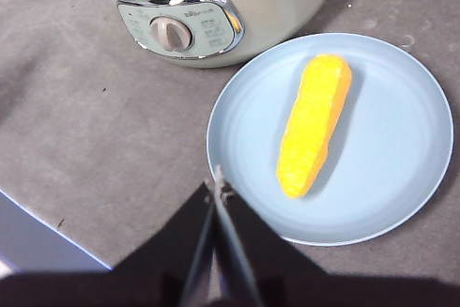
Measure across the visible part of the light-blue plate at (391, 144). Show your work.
Real span ≈ 19.6 cm
Opposite edges: (251, 60), (418, 209)
Apparent span = sqrt((418 - 251)^2 + (209 - 60)^2) = 224 px
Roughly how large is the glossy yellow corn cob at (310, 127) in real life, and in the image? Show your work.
Real span ≈ 12.8 cm
Opposite edges: (288, 195), (334, 55)
Apparent span = sqrt((334 - 288)^2 + (195 - 55)^2) = 147 px
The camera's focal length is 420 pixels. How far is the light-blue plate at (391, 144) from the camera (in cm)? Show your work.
Depth = focal length * real span / apparent span = 420 * 19.6 / 224 = 36.8 cm
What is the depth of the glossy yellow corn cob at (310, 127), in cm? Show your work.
Depth = focal length * real span / apparent span = 420 * 12.8 / 147 = 36.6 cm
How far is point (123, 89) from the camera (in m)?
0.487
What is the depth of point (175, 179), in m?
0.402
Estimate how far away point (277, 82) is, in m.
0.414
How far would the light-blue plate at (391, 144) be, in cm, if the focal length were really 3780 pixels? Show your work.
Depth = focal length * real span / apparent span = 3780 * 19.6 / 224 = 330.8 cm
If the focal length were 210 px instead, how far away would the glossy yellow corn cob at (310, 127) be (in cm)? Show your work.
Depth = focal length * real span / apparent span = 210 * 12.8 / 147 = 18.3 cm
